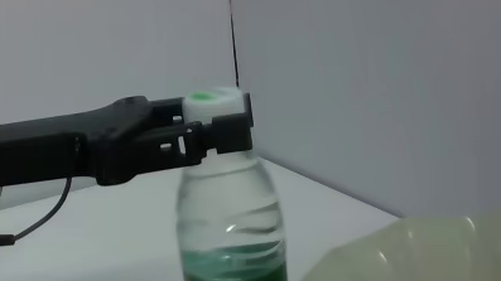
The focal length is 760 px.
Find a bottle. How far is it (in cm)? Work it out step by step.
Position in the image: (230, 229)
Edges: (184, 280), (285, 272)
Apparent size = √((285 - 184)² + (280 - 272)²) = 101 px
Physical size ≈ 5.6 cm
Distance = focal length × physical size / apparent size = 760 × 5.6 / 101 = 42.1 cm
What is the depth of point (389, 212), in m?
0.674
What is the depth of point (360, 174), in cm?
70.0
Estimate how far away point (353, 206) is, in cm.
69.8
